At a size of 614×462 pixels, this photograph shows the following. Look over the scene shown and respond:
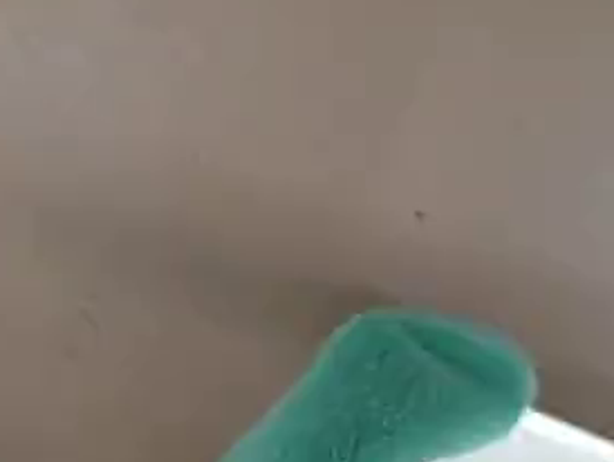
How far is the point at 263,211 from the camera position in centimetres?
38.0

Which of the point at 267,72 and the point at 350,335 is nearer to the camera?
the point at 350,335

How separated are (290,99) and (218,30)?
4.6cm

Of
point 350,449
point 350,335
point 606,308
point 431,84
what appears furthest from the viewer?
point 431,84

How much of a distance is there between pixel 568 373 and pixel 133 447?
7.68 inches

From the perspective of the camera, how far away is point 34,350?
410 mm

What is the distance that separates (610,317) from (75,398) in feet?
0.788

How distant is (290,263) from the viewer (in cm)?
37.5

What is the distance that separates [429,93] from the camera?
36.2 cm

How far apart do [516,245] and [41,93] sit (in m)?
0.230

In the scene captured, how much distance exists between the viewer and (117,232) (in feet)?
1.311

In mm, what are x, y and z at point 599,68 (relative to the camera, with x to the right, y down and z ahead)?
(111, -61, 344)

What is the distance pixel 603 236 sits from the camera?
1.115 feet

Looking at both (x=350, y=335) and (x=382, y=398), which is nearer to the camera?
(x=382, y=398)

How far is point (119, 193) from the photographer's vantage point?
0.400 m

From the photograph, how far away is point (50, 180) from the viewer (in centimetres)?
41.1

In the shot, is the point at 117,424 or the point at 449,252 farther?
the point at 117,424

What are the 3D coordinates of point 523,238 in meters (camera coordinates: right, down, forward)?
(0.085, 0.004, 0.349)

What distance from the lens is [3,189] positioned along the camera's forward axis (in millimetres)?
418

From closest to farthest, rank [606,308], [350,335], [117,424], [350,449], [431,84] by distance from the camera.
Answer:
[350,449] < [350,335] < [606,308] < [431,84] < [117,424]

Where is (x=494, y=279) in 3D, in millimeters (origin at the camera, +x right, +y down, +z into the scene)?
(74, 20, 351)

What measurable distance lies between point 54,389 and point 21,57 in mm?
160

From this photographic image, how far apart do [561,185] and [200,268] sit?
156 millimetres
